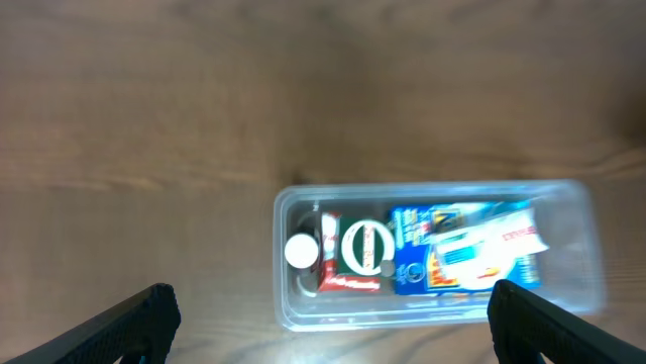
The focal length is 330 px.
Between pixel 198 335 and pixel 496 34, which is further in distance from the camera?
pixel 496 34

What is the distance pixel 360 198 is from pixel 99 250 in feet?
1.059

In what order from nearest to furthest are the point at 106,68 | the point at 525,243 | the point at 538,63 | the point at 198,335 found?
1. the point at 525,243
2. the point at 198,335
3. the point at 106,68
4. the point at 538,63

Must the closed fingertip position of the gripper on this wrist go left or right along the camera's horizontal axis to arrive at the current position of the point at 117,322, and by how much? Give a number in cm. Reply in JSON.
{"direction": "left", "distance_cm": 4.4}

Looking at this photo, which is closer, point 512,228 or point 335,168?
point 512,228

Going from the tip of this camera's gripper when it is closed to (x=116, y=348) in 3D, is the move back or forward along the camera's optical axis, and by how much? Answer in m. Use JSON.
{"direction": "back", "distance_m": 0.025}

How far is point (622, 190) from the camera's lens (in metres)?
0.438

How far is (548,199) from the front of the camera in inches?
16.90

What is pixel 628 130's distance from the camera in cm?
45.4

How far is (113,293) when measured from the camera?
0.381 metres

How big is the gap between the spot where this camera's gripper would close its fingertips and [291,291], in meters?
0.316

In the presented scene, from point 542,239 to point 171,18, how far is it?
0.577 m

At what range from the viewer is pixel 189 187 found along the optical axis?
409 millimetres

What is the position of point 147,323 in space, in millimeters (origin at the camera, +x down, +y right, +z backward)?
(35, -44, -81)

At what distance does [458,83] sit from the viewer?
454 millimetres

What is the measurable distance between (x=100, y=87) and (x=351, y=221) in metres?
0.371

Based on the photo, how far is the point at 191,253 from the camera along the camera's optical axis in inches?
15.51

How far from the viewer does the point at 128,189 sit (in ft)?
1.326

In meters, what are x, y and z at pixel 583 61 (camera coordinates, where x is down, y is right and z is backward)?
(-0.177, 0.376, -0.471)

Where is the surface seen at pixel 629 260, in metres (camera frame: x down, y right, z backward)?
(0.100, 0.395, -0.421)

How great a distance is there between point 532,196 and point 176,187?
1.496 ft

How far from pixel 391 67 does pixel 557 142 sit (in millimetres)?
251

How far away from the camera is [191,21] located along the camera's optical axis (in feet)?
1.469

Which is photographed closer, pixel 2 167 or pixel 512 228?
pixel 512 228

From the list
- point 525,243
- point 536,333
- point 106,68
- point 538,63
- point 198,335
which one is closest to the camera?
point 536,333

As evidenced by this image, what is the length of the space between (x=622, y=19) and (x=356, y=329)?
1.943ft

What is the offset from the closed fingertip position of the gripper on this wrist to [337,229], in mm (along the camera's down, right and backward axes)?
(17, 15, -268)
